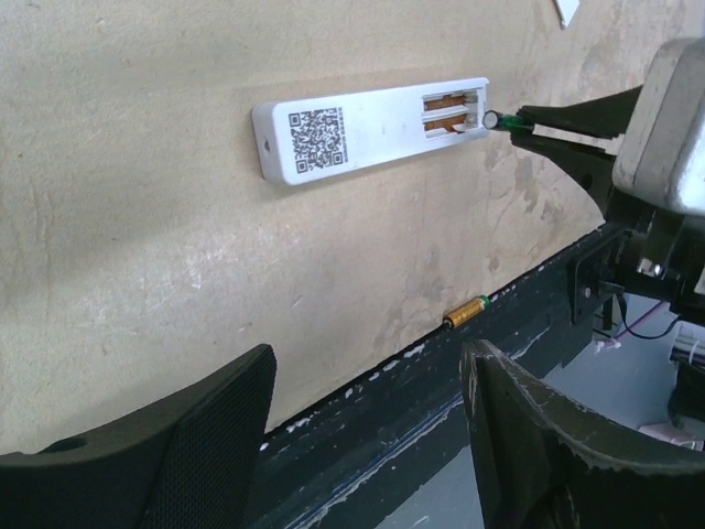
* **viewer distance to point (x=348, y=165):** 0.226 metres
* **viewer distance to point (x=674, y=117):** 0.109 metres
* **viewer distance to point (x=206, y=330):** 0.222 metres
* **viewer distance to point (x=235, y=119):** 0.210 metres
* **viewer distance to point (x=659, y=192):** 0.112 metres
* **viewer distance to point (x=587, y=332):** 0.480 metres
